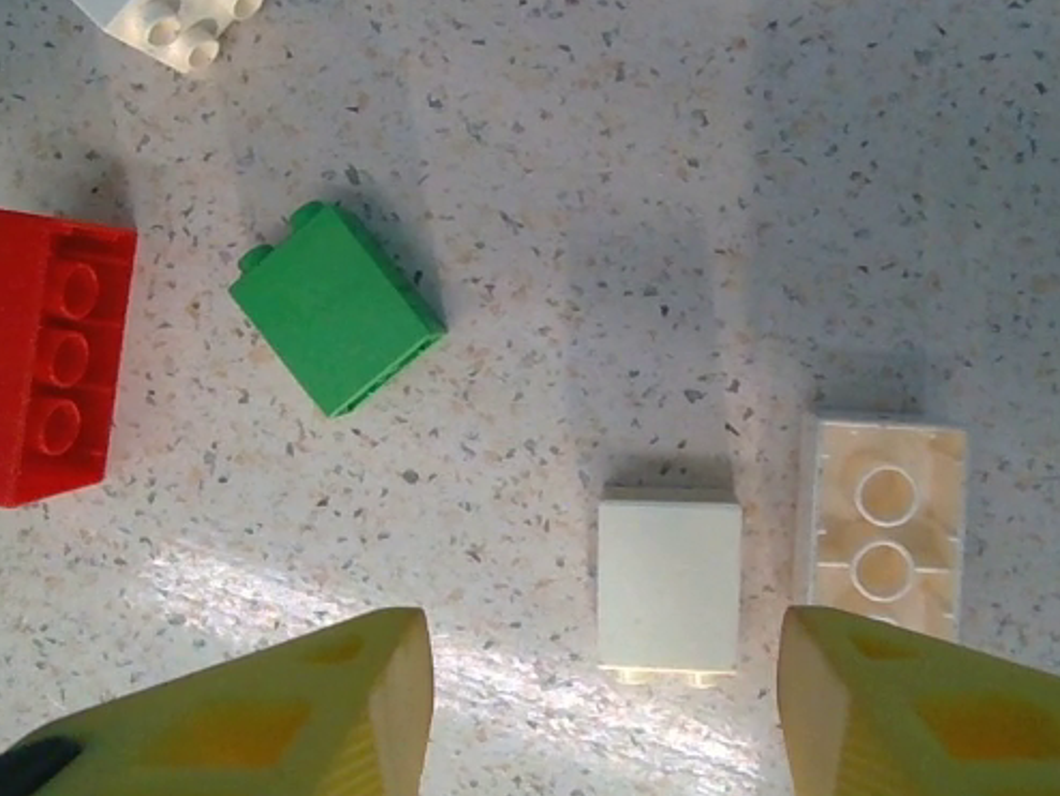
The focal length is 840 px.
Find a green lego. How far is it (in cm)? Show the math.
Pixel: (333, 307)
Edges: (281, 243), (389, 376)
Apparent size = √((389 - 281)² + (376 - 243)²) = 171 px
True size ≈ 3.9 cm
Distance = focal length · true size / apparent size = 840 · 3.9 / 171 = 19.2 cm
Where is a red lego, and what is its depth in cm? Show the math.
Pixel: (37, 307)
Edges: (9, 507), (47, 218)
Apparent size = √((47 - 9)² + (507 - 218)²) = 291 px
True size ≈ 6.3 cm
Distance = focal length · true size / apparent size = 840 · 6.3 / 291 = 18.2 cm
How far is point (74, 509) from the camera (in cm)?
21.0
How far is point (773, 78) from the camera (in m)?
0.196
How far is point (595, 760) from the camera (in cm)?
20.3
